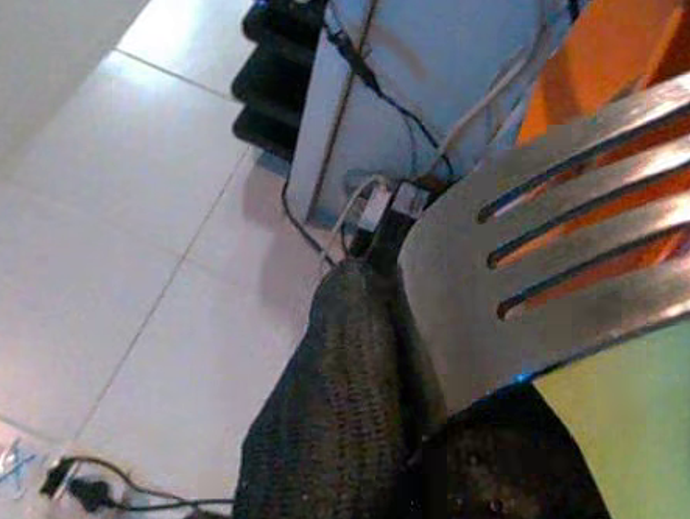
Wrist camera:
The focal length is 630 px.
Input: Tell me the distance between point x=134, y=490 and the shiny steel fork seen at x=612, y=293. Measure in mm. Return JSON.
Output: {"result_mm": 761}
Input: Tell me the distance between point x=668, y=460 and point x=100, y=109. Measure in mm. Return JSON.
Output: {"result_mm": 903}
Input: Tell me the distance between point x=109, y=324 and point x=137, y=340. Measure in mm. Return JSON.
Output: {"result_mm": 42}
